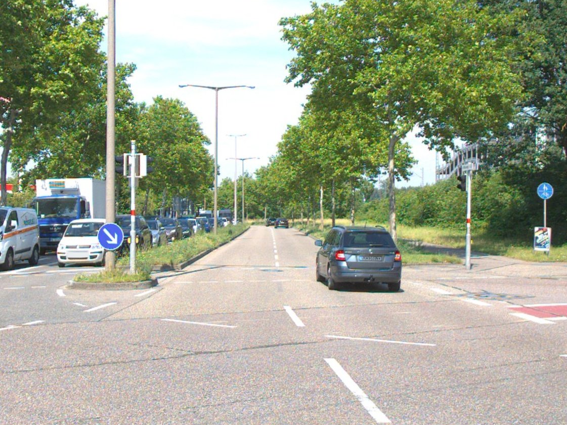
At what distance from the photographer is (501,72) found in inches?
1287

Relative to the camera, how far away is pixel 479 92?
32.1m

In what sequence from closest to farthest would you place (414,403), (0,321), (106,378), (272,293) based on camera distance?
1. (414,403)
2. (106,378)
3. (0,321)
4. (272,293)

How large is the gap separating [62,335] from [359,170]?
153ft

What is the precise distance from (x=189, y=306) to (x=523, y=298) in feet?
23.9

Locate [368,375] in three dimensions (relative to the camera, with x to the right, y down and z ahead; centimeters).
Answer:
(86, 157, 833)

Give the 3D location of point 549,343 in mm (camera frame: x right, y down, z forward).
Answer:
(3505, 1658, 11048)

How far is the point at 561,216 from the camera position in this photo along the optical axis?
4783 centimetres

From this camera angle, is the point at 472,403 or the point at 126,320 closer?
the point at 472,403

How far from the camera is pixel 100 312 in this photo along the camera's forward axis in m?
13.8

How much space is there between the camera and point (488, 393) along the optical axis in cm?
753

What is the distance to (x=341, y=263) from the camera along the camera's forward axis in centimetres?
1814

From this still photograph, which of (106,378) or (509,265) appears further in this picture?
(509,265)

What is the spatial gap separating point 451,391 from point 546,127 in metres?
33.1

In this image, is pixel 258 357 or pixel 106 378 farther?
pixel 258 357

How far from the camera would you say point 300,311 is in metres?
14.4

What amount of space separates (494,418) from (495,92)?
27.0 metres

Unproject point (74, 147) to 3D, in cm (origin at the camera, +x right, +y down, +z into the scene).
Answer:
(-1294, -386, 4990)

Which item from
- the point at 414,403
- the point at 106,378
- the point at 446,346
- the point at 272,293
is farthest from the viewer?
the point at 272,293

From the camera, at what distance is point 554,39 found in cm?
3845

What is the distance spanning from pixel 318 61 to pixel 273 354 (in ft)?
82.9

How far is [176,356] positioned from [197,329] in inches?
94.3

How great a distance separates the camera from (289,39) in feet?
112
